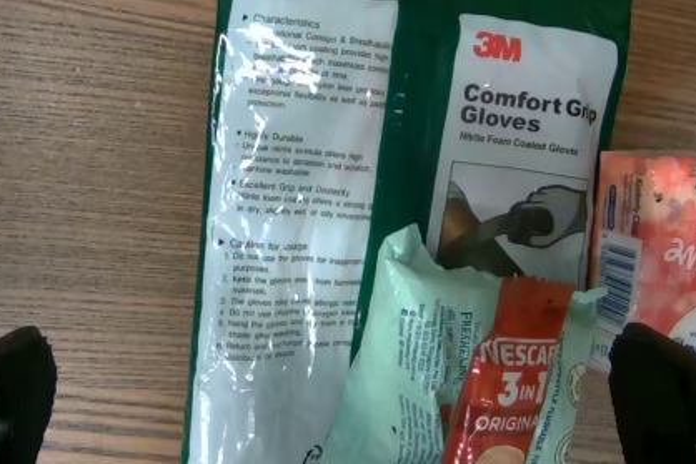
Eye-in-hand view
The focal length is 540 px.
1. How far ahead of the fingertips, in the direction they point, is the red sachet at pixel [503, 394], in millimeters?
23 millimeters more.
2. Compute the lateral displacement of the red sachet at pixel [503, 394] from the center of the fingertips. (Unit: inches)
1.6 inches right, roughly.
